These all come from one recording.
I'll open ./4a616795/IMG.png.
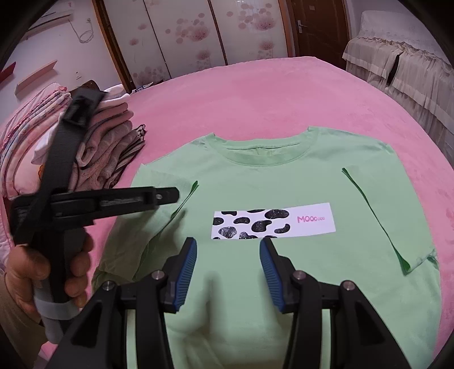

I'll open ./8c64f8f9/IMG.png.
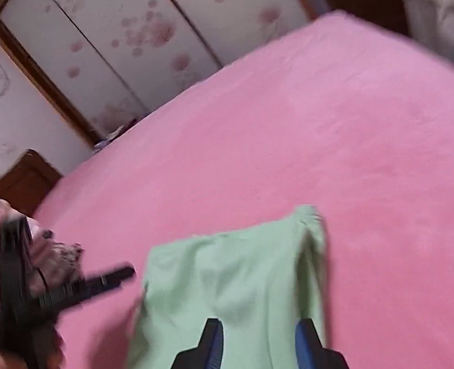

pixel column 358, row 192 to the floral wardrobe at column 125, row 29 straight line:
2.15 metres
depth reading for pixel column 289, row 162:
0.35 metres
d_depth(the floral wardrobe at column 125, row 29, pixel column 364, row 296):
1.65 metres
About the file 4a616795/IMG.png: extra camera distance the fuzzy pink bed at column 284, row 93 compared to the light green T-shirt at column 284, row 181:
0.19 metres
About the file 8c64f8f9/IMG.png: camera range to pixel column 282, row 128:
0.44 metres
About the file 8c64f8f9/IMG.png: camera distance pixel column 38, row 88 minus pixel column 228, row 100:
1.33 metres
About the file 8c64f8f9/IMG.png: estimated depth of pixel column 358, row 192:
0.25 metres
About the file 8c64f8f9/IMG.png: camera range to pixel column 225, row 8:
1.68 metres
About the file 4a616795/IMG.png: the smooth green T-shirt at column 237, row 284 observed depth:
0.15 metres
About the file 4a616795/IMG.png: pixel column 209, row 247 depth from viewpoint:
0.19 metres
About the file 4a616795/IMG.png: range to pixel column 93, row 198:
0.11 metres
